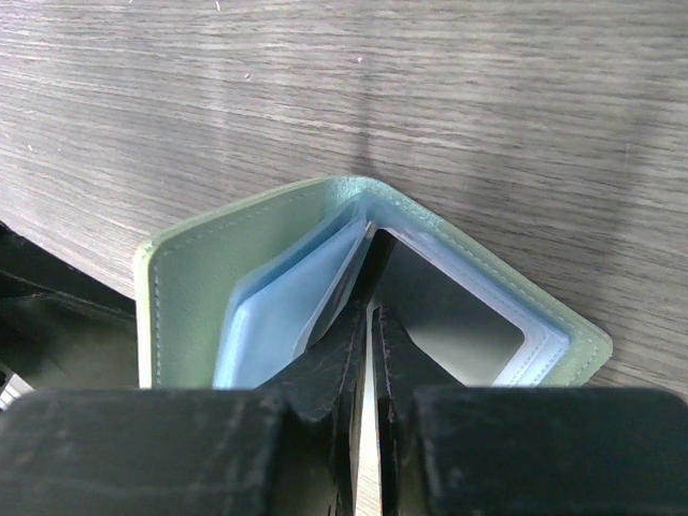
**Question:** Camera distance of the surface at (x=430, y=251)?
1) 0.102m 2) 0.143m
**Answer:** 2

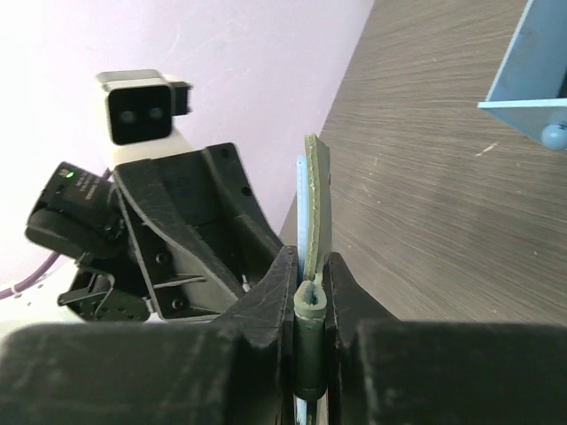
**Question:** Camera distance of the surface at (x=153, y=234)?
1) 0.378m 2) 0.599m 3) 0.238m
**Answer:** 3

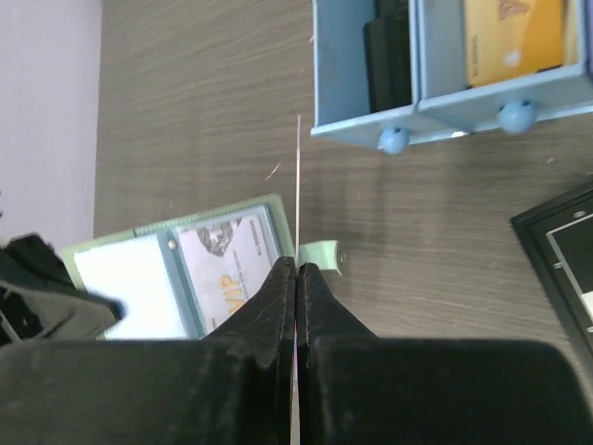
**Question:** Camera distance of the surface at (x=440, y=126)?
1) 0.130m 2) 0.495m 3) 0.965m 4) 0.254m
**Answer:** 4

